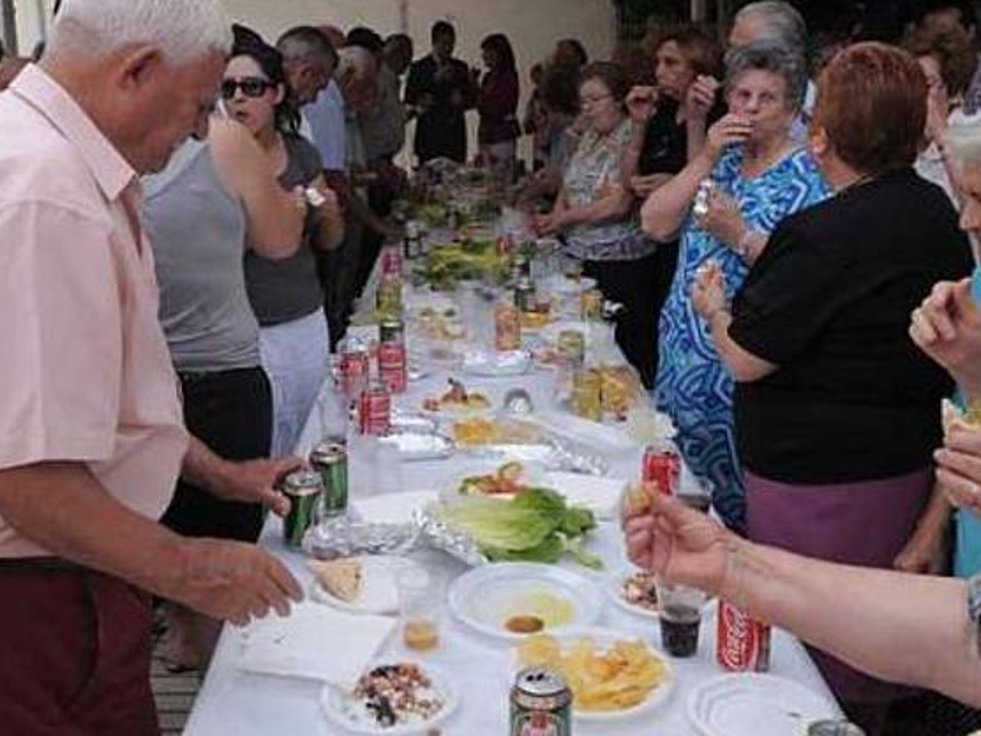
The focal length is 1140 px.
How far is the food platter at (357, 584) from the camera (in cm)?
184.1
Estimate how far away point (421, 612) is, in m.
1.828
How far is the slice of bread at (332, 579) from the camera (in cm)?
183.9
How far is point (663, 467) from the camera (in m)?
2.148
